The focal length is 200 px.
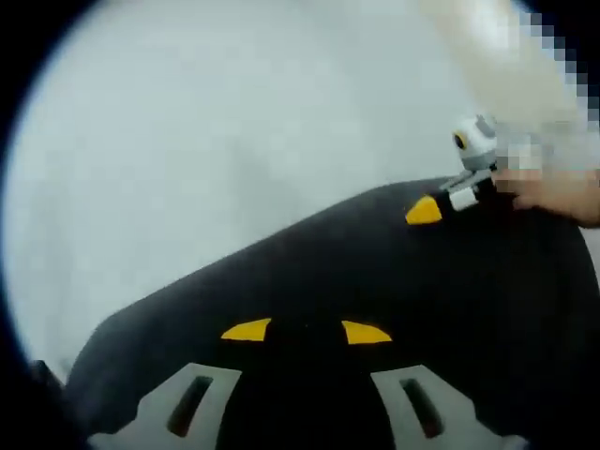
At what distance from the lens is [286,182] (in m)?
0.615

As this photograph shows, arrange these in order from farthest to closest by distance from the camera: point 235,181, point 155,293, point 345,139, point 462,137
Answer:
point 345,139 > point 235,181 > point 155,293 > point 462,137

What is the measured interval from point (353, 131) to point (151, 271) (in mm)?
884

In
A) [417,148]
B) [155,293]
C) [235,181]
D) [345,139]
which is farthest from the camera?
[345,139]

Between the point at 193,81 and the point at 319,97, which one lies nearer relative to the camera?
the point at 193,81

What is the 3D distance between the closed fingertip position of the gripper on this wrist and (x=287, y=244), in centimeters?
29.9

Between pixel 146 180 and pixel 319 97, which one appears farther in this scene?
pixel 319 97

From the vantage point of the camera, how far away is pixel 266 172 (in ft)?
1.894

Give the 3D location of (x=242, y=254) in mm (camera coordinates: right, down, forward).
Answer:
(-162, 58, 475)

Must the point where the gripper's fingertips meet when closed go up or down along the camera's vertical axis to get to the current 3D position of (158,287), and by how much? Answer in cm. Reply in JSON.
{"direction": "down", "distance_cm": 10.5}

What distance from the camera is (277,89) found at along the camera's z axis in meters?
0.558

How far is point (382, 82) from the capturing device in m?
0.585

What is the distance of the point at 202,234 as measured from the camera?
49.3 cm

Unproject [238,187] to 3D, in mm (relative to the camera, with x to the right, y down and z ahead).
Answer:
(-197, -126, 536)

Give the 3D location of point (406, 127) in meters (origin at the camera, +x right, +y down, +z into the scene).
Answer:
(0.381, -0.401, 0.620)

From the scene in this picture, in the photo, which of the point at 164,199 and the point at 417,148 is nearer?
the point at 164,199

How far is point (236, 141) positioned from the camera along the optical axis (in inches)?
20.31

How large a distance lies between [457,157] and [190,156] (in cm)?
85.0

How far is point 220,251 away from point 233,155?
279 mm

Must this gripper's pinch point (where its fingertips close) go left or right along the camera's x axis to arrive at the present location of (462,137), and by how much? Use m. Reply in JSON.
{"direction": "right", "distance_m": 0.197}

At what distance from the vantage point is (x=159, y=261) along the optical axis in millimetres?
426

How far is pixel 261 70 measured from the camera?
1.686ft

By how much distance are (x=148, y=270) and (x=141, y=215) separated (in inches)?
5.94

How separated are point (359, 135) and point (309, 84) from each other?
0.995 ft

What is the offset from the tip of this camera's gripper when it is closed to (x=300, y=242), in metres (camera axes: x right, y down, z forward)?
(-0.011, -0.028, 0.277)

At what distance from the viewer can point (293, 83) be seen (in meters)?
0.585

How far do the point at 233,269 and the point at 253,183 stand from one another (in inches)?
11.23
